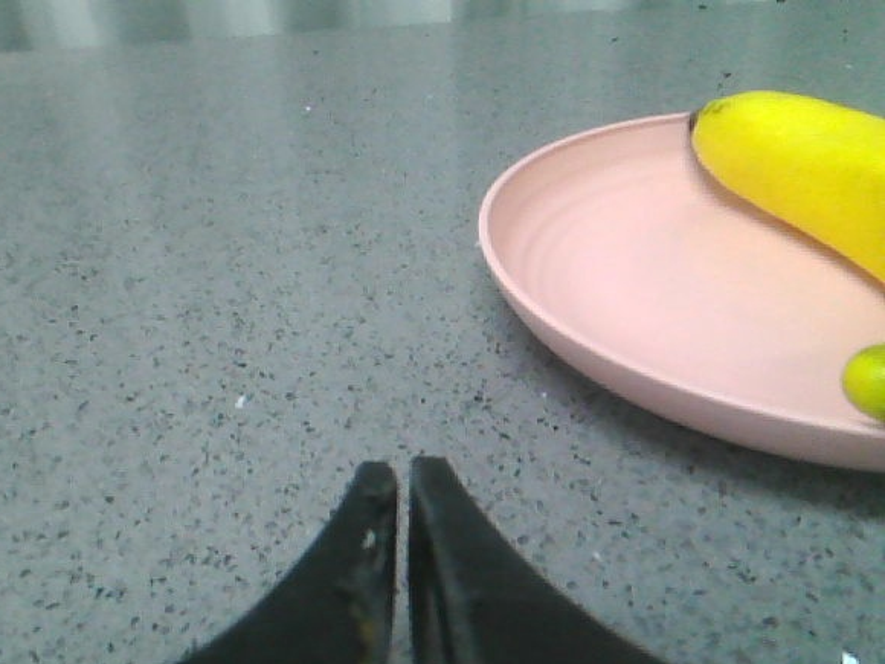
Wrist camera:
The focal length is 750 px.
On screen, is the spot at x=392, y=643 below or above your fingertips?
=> Below.
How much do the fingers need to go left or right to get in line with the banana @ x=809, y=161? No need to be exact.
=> Right 0.14 m.
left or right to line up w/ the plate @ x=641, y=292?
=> Right.
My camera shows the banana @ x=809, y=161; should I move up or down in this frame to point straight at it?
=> Up.
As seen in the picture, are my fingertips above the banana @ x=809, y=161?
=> No.
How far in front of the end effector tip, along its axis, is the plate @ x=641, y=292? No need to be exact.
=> About 0.14 m.
